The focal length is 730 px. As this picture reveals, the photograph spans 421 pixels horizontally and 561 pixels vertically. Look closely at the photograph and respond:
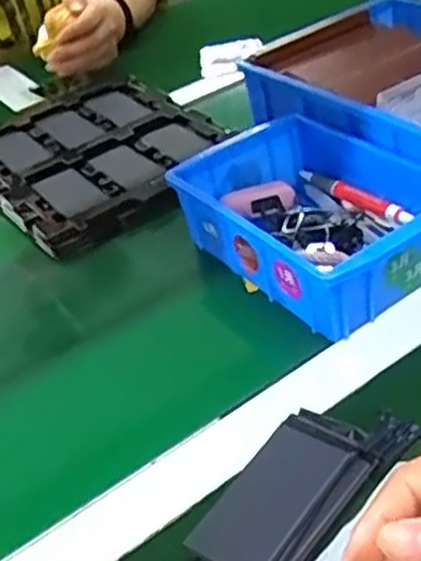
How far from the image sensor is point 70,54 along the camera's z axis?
843mm

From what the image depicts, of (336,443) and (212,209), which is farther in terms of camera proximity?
(212,209)

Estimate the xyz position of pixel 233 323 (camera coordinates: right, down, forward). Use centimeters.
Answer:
(1.9, 3.3, 56.2)

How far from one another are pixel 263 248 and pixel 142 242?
16.2 cm

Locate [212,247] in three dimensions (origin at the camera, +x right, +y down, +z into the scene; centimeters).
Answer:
(0.3, -2.5, 56.6)

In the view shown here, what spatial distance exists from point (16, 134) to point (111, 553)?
51.3 centimetres

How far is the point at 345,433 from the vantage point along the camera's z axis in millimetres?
379

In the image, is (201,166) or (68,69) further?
(68,69)

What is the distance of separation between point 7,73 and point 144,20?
0.21m

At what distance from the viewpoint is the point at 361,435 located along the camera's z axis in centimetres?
38.0

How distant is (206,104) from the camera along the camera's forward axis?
754 mm

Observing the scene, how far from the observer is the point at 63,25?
83.0 cm

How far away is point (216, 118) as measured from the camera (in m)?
0.76

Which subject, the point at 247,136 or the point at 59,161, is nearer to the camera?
the point at 247,136

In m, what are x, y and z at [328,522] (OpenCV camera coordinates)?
(0.058, 0.119, 0.353)

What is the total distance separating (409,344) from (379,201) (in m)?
0.34

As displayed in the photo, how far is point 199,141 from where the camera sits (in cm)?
71.4

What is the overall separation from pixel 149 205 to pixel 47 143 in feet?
0.60

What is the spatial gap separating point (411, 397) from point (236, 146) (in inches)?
10.90

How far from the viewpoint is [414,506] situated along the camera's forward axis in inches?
10.42

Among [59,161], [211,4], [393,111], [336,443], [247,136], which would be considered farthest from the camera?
[211,4]

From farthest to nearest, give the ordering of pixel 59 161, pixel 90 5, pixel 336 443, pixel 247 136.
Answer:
pixel 90 5 > pixel 59 161 > pixel 247 136 > pixel 336 443

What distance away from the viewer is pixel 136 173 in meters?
0.68
